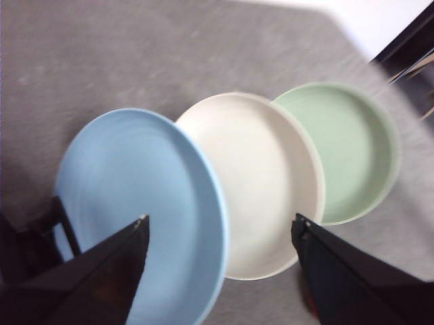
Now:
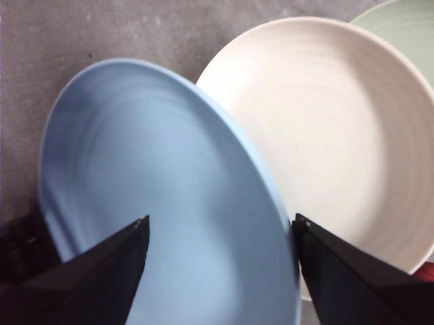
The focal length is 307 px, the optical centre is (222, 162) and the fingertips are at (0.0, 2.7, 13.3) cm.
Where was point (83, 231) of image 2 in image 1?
[82, 230]
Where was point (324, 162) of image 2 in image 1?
[254, 182]
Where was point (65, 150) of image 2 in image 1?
[79, 169]
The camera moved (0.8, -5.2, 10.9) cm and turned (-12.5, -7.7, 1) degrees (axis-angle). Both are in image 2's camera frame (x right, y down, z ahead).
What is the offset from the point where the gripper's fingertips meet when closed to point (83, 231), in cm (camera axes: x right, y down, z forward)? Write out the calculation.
Match in image 1: (82, 230)
Lens distortion: small
With the camera's turn undone = (82, 230) rotated by (12.5, 7.7, -1) degrees = (133, 162)
Disparity in y = 162 - 231 = -69 px
Pixels from centre = 162 - 162 = 0 px
Depth = (focal length · move down - pixels from centre · move ahead) / disparity = (307 · (-5.2) - 0 · 10.9) / (-69) = (-1596.4 - 0) / (-69) = -1596.4 / (-69) = 23.1 cm
Right of the camera ≈ -10.4 cm
Down from the camera ≈ 5.1 cm
From the fingertips = (right, down, depth) - fingertips = (-10.4, 5.1, 23.1) - (0.0, 2.7, 13.3) = (-10.4, 2.4, 9.8) cm
Between the fingers? no
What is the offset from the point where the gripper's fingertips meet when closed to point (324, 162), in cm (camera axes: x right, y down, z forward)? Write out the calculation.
Match in image 1: (254, 182)
Lens distortion: small
With the camera's turn undone = (254, 182) rotated by (12.5, 7.7, -1) degrees = (297, 113)
Disparity in y = 113 - 162 = -49 px
Pixels from centre = 113 - 162 = -49 px
Depth = (focal length · move down - pixels from centre · move ahead) / disparity = (307 · (-5.2) - (-49) · 10.9) / (-49) = (-1596.4 - (-534.1)) / (-49) = -1062.3 / (-49) = 21.7 cm
Right of the camera = (x - centre x) · depth / focal length = (324 - 222) · 21.7 / 307 = 7.2 cm
Down from the camera = (y - centre y) · depth / focal length = (162 - 162) · 21.7 / 307 = 0.0 cm
From the fingertips = (right, down, depth) - fingertips = (7.2, 0.0, 21.7) - (0.0, 2.7, 13.3) = (7.2, -2.7, 8.4) cm
Between the fingers? no
